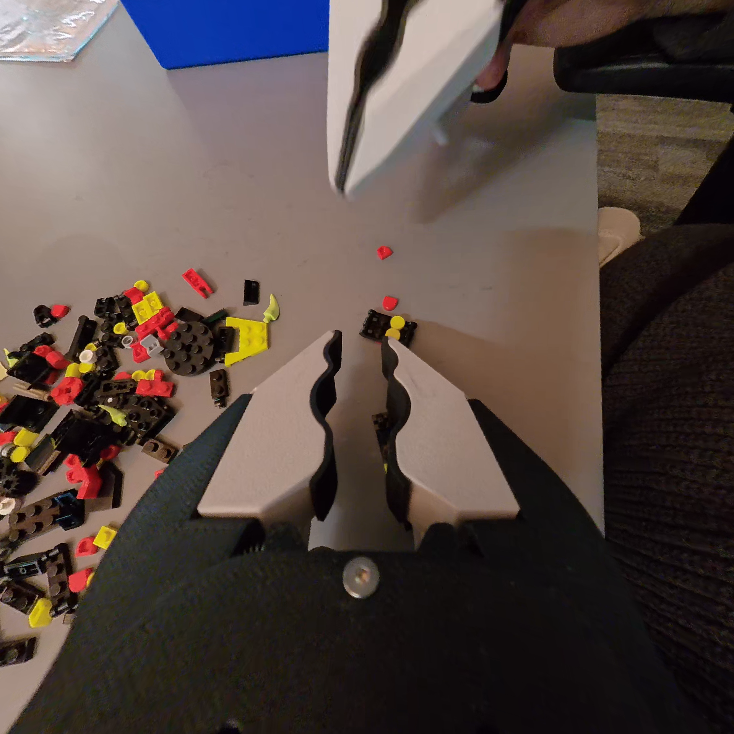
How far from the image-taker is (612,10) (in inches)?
5.81

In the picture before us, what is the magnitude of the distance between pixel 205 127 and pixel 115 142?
74mm

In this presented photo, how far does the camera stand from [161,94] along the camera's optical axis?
269 millimetres

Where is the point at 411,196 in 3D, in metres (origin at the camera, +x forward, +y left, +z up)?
(0.213, -0.031, 0.118)

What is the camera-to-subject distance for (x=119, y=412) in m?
0.16

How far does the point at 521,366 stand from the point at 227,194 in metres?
0.23

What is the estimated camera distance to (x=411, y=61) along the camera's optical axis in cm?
9.4

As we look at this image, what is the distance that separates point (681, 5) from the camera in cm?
15.8

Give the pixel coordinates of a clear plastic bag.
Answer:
[36, 28]

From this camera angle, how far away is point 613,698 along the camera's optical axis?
3.9 cm

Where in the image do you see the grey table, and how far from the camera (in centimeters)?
[198, 178], 23.1 centimeters

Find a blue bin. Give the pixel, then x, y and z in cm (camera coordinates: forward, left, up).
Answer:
[230,28], at (25.6, 11.4, 28.2)

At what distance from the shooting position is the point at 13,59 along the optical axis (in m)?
0.30

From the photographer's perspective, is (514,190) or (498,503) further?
(514,190)

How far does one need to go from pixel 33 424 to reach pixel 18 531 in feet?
0.17

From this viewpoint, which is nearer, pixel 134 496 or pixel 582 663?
pixel 582 663

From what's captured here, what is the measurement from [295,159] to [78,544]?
0.27 meters

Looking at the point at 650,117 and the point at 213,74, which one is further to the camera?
the point at 650,117

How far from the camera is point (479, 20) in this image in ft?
0.29

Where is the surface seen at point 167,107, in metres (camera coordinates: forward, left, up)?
(0.263, 0.170, 0.222)
